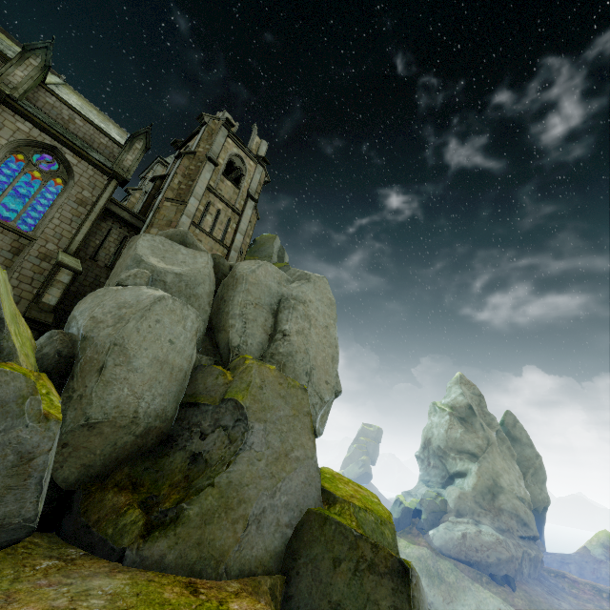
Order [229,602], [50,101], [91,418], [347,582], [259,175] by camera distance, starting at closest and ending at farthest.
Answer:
[229,602]
[347,582]
[91,418]
[50,101]
[259,175]

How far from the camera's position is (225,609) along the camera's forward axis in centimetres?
627

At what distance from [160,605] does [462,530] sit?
1802 inches

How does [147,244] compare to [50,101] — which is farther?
[50,101]

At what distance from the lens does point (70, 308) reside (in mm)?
16625

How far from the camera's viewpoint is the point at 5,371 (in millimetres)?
6051

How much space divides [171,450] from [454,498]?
47746mm

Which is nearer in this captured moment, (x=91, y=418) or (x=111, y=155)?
(x=91, y=418)

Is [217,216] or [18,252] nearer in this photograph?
[18,252]

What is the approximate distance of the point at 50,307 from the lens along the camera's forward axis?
13.2 m

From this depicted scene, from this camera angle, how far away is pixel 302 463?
35.4ft

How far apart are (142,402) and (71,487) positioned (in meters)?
2.85

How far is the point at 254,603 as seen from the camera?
6.72m

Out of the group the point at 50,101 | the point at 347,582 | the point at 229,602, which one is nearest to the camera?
the point at 229,602

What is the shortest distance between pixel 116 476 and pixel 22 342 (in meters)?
4.81

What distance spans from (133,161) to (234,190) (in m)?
7.23

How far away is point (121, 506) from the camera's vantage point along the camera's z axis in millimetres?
8562

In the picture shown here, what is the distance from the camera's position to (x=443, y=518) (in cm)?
4175

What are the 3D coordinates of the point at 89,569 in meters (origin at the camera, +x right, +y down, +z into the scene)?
(-4.89, 5.99, 6.90)

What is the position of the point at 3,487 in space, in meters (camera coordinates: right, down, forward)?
(-5.67, 3.43, 5.73)

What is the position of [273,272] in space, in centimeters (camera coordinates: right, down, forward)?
(-196, -202, 1875)

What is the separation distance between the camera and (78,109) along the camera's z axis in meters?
22.6

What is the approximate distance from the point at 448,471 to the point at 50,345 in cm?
5734
